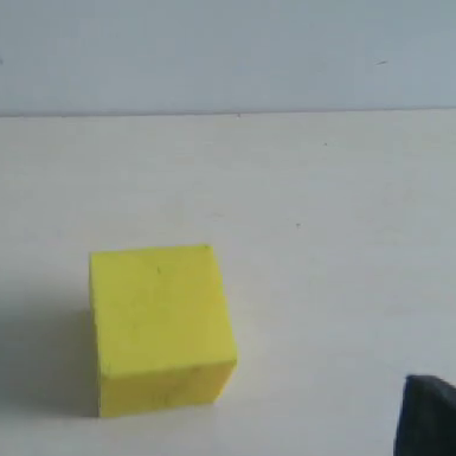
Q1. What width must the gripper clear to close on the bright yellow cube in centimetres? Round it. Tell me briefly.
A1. Somewhere near 6 centimeters.

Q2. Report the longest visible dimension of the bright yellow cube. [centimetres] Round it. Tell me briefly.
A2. Best guess, 8 centimeters.

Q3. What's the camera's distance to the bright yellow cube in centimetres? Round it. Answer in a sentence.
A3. The depth is 25 centimeters.

